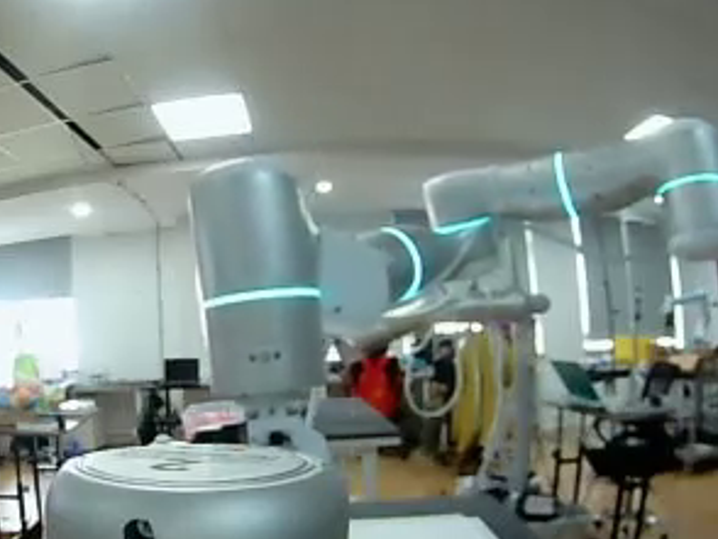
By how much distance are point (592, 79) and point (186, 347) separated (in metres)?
4.172

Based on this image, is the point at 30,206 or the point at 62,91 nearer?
the point at 62,91

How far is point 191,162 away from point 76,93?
141.0 centimetres

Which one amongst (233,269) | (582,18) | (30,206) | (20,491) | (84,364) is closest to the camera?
(233,269)

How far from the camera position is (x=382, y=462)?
4.055 m

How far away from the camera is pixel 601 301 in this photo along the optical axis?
472.8 cm

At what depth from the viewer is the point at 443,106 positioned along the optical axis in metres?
3.552

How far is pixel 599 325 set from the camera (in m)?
4.743

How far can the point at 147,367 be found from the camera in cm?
459.5

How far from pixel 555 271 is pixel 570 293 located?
0.263 m

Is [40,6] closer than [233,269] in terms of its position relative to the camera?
No

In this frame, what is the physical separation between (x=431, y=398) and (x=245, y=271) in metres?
4.131

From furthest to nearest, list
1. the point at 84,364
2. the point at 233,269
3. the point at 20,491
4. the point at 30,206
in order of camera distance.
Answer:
the point at 84,364 > the point at 30,206 > the point at 20,491 > the point at 233,269

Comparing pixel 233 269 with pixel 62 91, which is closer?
pixel 233 269

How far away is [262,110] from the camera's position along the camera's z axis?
341.7 centimetres

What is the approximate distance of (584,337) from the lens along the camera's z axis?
479.9 centimetres

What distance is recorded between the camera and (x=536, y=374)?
7.743 ft

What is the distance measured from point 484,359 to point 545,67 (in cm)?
203.8

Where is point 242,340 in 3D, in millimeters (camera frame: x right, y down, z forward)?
(-87, 53, 379)

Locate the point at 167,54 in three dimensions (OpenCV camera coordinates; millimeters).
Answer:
(-952, -1213, 2524)

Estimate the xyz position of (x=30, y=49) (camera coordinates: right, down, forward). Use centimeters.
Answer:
(-155.7, -122.6, 210.4)

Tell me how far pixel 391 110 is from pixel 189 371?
2.899 metres

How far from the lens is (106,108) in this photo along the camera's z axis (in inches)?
116.06
